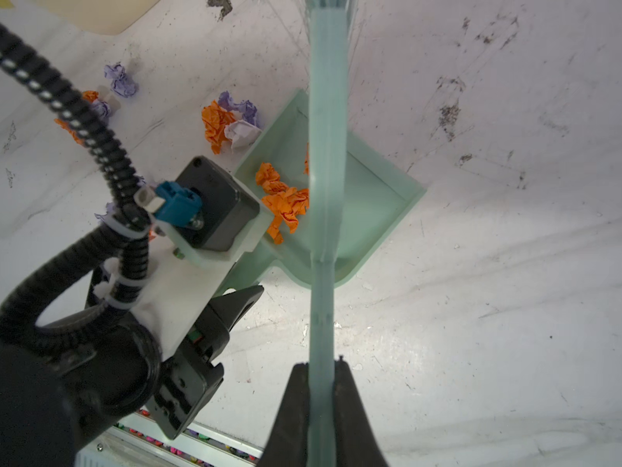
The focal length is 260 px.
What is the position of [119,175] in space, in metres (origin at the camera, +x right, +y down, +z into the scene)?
(-0.068, -0.019, 0.094)

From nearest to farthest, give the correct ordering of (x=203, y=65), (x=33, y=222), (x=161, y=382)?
(x=161, y=382) → (x=203, y=65) → (x=33, y=222)

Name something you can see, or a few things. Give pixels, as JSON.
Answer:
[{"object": "green brush", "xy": [327, 162]}]

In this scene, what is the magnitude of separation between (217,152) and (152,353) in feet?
0.642

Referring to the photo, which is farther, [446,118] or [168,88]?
[168,88]

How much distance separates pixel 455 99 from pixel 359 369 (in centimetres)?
23.8

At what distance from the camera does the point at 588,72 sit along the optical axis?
18.2cm

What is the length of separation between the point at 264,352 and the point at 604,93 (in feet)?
1.148

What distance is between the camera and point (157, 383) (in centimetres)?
14.1

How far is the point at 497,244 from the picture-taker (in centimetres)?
20.8

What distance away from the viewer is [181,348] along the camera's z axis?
14.5cm

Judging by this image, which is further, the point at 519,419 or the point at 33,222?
the point at 33,222

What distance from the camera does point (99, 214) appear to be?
1.050ft

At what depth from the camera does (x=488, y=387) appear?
0.217 m

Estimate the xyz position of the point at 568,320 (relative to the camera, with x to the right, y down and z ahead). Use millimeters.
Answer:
(197, 62, 197)

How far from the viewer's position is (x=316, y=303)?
9.2 cm

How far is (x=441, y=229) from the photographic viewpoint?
0.220 m

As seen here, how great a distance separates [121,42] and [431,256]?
16.26 inches
